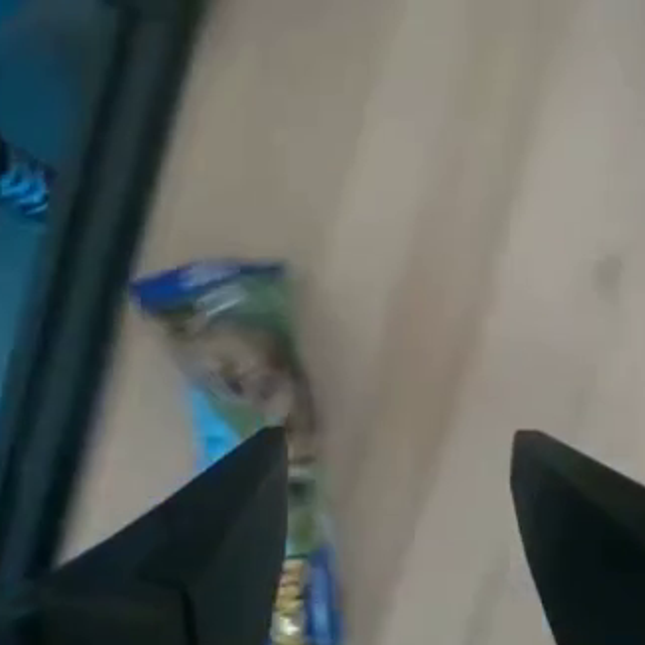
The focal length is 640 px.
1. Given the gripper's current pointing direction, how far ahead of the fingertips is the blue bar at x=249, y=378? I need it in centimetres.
5.4
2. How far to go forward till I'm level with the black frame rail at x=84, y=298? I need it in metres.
0.073
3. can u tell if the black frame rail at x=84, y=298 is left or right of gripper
left
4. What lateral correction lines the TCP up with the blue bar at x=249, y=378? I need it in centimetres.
left 3.6
